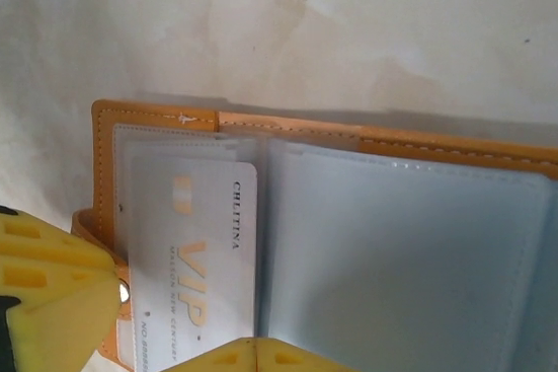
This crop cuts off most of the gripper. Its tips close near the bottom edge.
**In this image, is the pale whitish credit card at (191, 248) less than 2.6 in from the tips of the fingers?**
Yes

